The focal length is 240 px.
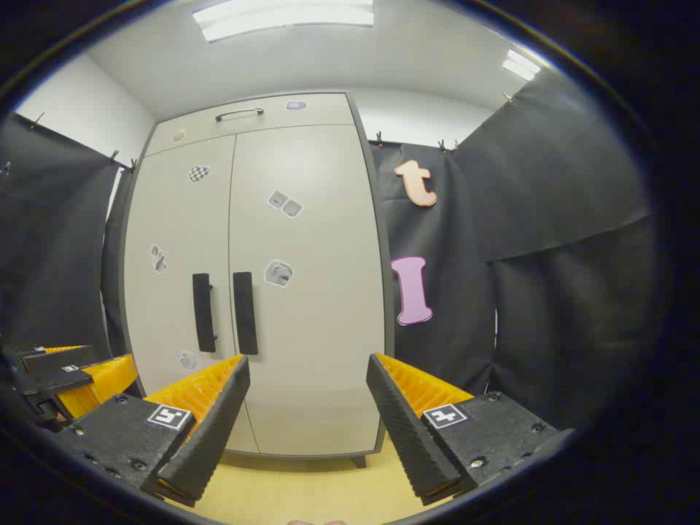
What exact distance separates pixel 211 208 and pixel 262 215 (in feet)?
0.339

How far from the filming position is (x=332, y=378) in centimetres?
34.9

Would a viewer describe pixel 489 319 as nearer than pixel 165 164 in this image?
No

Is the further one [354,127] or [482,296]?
[482,296]

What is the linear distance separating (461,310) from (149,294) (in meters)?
1.091

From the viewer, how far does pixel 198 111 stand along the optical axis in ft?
1.279

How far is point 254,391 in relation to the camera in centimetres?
32.5

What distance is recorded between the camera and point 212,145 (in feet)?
1.251

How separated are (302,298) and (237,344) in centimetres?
14.5

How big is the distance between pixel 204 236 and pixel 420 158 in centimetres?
109.3

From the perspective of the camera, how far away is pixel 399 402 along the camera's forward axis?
9.3 cm

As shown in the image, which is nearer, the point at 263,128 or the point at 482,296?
the point at 263,128

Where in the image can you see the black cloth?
(566,219)

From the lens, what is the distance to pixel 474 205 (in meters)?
1.044

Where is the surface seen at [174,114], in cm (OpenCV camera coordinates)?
(-44.4, -47.6, 37.3)

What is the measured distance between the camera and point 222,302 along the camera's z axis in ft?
1.124

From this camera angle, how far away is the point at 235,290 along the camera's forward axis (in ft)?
1.029

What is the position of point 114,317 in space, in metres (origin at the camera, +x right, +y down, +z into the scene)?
(-1.059, 0.290, 0.622)
